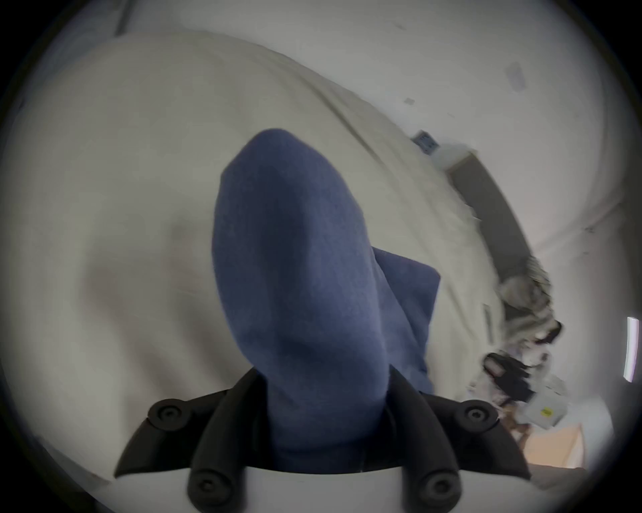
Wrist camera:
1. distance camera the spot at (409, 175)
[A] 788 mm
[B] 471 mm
B
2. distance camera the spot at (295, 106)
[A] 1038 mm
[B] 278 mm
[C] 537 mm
B
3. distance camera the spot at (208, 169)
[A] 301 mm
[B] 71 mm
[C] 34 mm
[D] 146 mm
D
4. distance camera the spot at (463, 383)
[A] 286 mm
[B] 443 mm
A
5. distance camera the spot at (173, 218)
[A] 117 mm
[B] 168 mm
A
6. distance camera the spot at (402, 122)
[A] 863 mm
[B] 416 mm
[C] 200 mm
A
